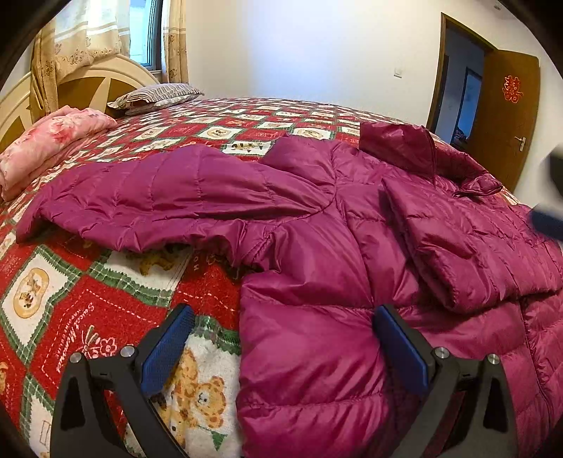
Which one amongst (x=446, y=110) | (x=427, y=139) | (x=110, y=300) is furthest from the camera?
(x=446, y=110)

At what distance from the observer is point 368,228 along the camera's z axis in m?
0.131

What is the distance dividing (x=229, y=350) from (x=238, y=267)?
4.8 cm

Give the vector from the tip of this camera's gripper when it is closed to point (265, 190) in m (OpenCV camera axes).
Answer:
(-0.012, -0.070, 0.011)

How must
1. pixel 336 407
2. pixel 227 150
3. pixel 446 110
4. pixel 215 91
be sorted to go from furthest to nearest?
pixel 446 110
pixel 215 91
pixel 227 150
pixel 336 407

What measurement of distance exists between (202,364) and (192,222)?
0.082 meters

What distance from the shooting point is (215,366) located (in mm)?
81

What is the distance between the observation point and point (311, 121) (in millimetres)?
507

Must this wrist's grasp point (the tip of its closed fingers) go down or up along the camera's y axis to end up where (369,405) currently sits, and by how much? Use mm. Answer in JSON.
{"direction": "down", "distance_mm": 28}

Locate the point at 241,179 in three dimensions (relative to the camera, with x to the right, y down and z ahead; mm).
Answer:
(-29, -44, 145)

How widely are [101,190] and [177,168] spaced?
0.322ft

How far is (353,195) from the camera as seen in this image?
15.8 cm

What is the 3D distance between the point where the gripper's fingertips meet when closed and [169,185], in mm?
122

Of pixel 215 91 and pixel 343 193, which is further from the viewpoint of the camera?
pixel 215 91

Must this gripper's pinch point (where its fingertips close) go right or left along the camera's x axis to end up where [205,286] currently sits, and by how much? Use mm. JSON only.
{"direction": "left", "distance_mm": 43}

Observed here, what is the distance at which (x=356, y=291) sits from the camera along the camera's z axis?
10.2cm

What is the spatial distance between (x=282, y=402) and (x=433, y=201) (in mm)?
165

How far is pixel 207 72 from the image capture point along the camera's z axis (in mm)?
1538

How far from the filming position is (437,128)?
2.768 meters

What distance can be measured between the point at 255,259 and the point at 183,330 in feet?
0.168

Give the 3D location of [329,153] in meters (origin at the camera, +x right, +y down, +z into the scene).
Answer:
(0.049, -0.097, 0.217)

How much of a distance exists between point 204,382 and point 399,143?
0.303 m

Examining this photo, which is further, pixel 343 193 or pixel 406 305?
pixel 343 193

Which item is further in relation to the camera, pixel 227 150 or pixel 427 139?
pixel 227 150

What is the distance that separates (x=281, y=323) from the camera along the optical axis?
85mm

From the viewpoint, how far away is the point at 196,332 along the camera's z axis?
0.092 metres

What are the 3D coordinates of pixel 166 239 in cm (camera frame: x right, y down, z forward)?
(-6.9, -0.2, 11.4)
